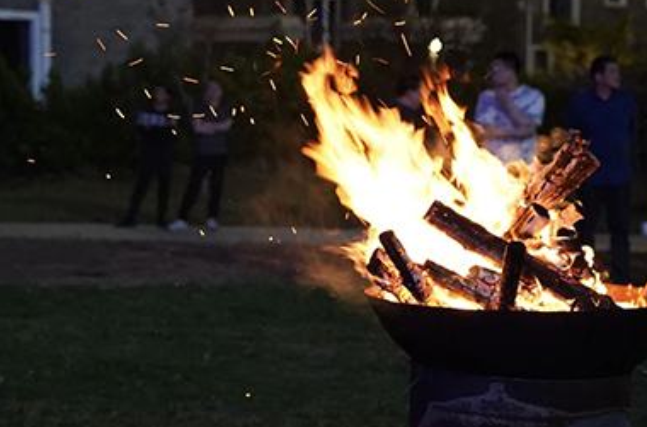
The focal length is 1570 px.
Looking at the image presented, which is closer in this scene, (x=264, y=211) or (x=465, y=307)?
(x=465, y=307)

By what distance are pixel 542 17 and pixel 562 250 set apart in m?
31.8

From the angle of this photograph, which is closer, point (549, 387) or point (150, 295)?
point (549, 387)

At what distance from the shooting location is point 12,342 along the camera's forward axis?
399 inches

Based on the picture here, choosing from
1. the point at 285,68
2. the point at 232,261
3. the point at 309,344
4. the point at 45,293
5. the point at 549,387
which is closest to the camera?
the point at 549,387

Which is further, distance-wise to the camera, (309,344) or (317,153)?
(309,344)

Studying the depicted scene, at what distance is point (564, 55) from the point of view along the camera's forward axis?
30826 mm

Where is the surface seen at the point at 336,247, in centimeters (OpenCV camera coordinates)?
(13, 34, 1551)

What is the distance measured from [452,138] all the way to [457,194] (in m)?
0.64

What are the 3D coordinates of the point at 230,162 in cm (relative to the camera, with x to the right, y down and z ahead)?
(-162, -89, 2741)

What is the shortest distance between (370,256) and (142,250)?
9913mm

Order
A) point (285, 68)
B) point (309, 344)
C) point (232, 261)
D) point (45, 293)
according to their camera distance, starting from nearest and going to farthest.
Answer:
point (309, 344)
point (45, 293)
point (232, 261)
point (285, 68)

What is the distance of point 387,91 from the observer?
985 inches

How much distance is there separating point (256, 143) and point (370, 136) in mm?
21391

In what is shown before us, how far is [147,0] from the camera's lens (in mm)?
29173

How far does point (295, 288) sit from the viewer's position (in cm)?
1275

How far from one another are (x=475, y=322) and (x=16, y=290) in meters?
8.30

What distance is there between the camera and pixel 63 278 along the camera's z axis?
13320 mm

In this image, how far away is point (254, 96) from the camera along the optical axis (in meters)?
26.3

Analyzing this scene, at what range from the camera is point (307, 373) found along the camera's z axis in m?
9.31

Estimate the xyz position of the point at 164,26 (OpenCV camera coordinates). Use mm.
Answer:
(-2813, -3310, 27721)

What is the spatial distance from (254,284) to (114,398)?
4.47 m

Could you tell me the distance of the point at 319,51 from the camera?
26391mm
